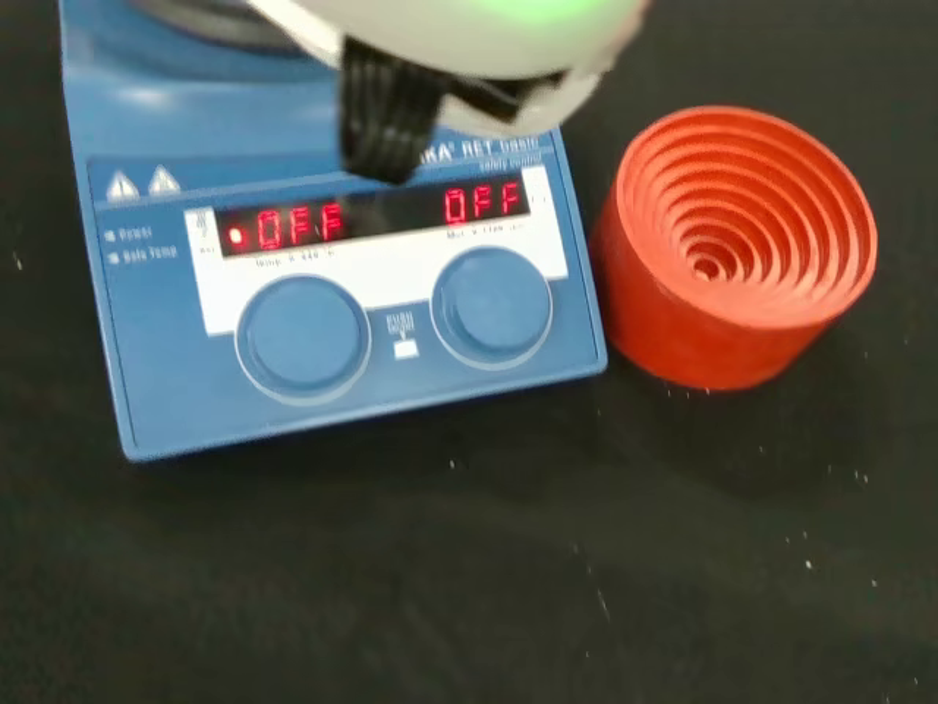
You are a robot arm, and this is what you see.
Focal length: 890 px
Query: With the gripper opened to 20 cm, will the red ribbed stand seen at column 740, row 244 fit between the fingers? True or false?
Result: True
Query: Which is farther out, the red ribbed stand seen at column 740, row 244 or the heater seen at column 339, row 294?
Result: It would be the red ribbed stand.
